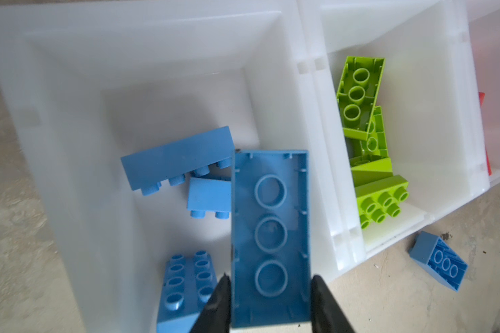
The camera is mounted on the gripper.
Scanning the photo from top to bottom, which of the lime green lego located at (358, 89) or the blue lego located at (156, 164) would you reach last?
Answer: the blue lego
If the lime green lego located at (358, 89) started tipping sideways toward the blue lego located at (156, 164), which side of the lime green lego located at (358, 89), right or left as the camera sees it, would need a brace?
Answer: left
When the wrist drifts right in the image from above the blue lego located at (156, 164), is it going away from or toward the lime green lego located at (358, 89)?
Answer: toward
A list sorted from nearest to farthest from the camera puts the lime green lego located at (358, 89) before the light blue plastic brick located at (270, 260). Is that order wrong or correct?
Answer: wrong
